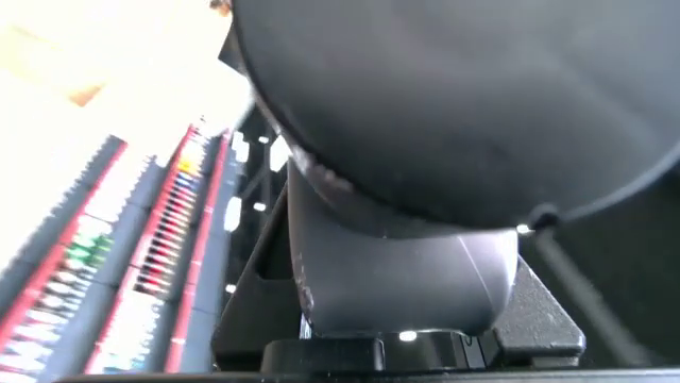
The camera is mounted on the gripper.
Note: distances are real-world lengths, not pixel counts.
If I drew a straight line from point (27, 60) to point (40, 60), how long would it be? Around 3.1 centimeters
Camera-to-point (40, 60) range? Around 88.7 centimeters
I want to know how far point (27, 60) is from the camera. Around 88.1 centimeters
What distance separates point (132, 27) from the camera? Around 92.9 centimeters
